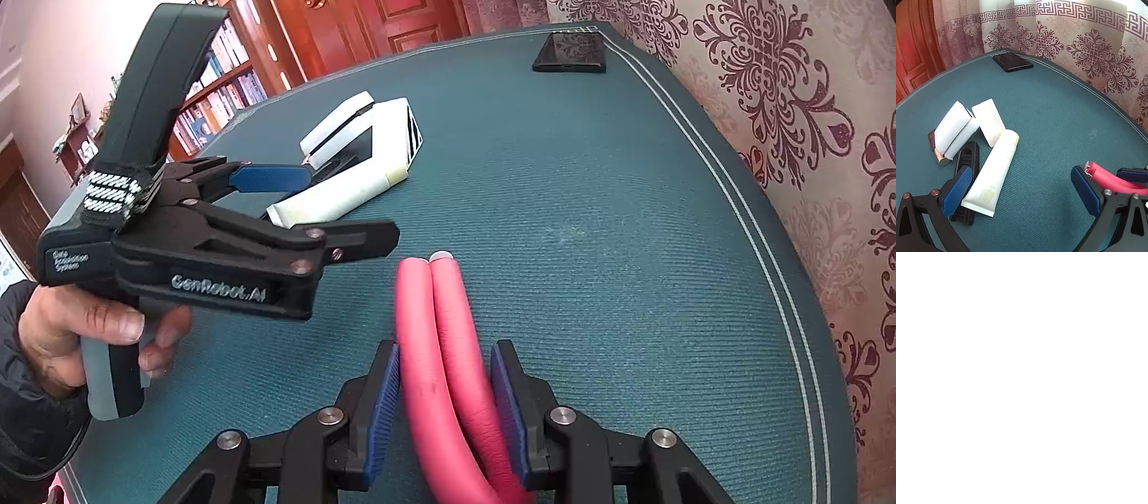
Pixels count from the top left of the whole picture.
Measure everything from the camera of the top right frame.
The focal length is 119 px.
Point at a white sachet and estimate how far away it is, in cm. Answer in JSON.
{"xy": [988, 122], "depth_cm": 14.8}
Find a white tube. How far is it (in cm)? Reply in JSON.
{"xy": [994, 170], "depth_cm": 11.6}
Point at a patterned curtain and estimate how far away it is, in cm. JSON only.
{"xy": [1101, 48], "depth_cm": 18.7}
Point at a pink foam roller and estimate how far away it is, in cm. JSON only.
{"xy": [1118, 180], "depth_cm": 9.7}
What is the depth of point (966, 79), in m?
0.27
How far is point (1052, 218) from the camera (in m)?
0.10
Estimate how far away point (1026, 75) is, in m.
0.26
